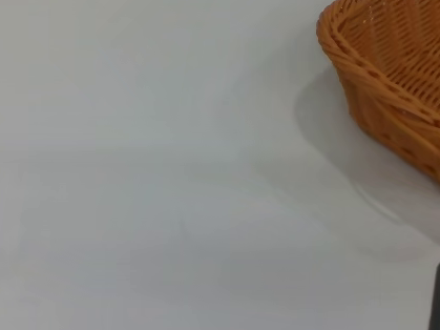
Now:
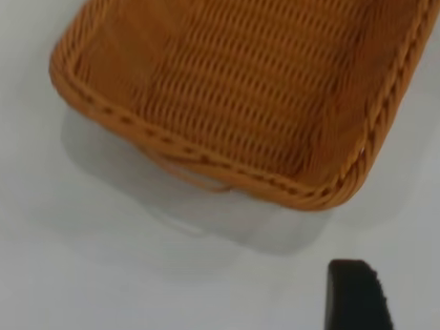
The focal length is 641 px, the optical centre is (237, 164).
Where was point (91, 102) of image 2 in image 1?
[346, 53]
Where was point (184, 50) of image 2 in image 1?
[425, 62]
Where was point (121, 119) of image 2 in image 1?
[369, 72]
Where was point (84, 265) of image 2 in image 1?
[284, 213]
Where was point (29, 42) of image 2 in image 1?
[288, 30]
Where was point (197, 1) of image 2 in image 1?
out of view
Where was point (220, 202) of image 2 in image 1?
[423, 200]
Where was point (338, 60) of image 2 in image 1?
out of view
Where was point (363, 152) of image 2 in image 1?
out of view
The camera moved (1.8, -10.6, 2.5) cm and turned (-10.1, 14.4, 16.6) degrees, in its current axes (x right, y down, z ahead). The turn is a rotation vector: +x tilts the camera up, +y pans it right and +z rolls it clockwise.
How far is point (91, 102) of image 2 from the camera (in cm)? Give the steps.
Same point in image 1: (346, 53)
Lens distortion: small
Without the rotation = (346, 53) rotated by (10.1, -14.4, -16.6) degrees = (132, -71)
Parallax in y = -71 - 102 = -173 px
Pixels from centre = -71 - 164 = -235 px
Depth = (focal length * move down - pixels from centre * move ahead) / parallax = (641 * (-10.6) - (-235) * 2.5) / (-173) = (-6794.6 - (-587.5)) / (-173) = -6207.1 / (-173) = 35.9 cm
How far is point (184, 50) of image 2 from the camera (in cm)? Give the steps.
Same point in image 1: (425, 62)
Lens distortion: small
Without the rotation = (425, 62) rotated by (10.1, -14.4, -16.6) degrees = (212, -80)
Parallax in y = -80 - 50 = -130 px
Pixels from centre = -80 - 164 = -244 px
Depth = (focal length * move down - pixels from centre * move ahead) / parallax = (641 * (-10.6) - (-244) * 2.5) / (-130) = (-6794.6 - (-610)) / (-130) = -6184.6 / (-130) = 47.6 cm
